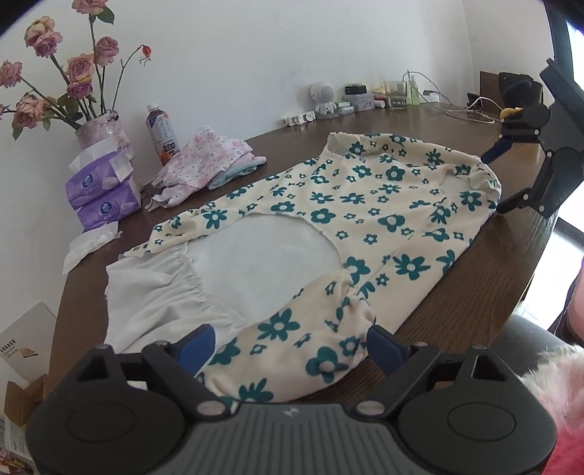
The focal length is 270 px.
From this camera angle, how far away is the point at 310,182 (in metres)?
0.39

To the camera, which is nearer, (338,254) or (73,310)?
(338,254)

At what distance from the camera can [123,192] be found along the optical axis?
0.46 meters

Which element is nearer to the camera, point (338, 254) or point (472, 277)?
point (472, 277)

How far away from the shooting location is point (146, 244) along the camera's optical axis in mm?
330

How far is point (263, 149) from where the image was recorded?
624mm

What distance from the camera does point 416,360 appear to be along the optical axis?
8.1 cm

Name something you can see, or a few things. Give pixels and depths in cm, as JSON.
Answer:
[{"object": "flowered garment", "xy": [365, 205], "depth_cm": 32.1}, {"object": "table", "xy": [475, 292], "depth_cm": 19.3}]

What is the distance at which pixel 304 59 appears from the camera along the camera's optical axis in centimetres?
72.3

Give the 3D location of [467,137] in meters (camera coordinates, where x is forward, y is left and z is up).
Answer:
(0.497, -0.420, 0.304)

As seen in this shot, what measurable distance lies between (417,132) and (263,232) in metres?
0.50

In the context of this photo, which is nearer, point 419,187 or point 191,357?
point 191,357

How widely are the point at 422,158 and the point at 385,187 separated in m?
0.13

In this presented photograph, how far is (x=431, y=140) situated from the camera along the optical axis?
0.49 m

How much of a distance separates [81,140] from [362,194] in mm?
642

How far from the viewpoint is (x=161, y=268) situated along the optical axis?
0.965 ft

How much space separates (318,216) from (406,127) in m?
0.48

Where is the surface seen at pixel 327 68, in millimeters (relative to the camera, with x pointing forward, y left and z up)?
(777, -126, 696)
